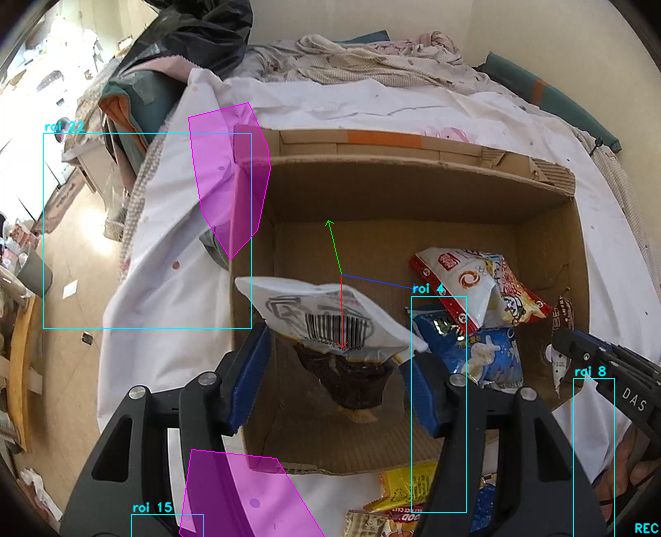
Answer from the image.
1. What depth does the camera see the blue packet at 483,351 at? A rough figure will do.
16 cm
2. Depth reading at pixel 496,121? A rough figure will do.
50 cm
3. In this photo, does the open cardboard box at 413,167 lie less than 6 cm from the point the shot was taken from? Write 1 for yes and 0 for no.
0
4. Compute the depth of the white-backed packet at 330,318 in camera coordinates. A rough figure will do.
10 cm
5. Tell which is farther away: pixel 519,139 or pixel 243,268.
pixel 519,139
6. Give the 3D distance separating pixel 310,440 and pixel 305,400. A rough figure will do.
5 cm
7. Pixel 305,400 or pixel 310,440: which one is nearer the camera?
pixel 310,440
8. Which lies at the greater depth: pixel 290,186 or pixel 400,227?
pixel 400,227
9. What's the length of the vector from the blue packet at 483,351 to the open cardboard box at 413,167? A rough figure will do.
14 cm
